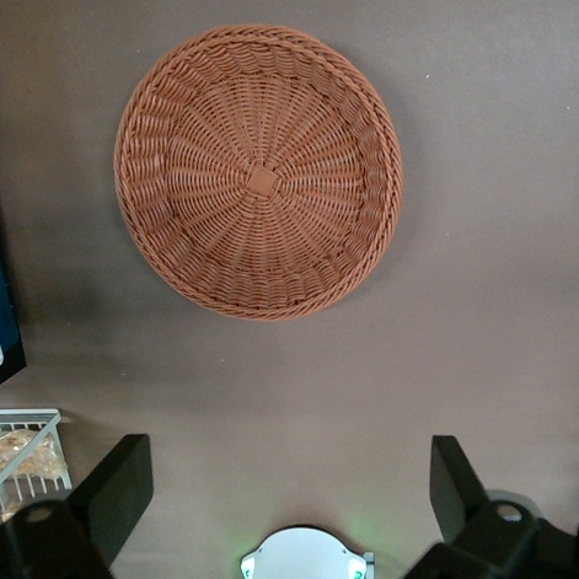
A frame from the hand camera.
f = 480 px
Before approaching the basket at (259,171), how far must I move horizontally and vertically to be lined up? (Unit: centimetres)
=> 6.2 to the left and 12.0 up
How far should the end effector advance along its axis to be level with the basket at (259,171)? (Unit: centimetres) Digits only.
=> 37.9
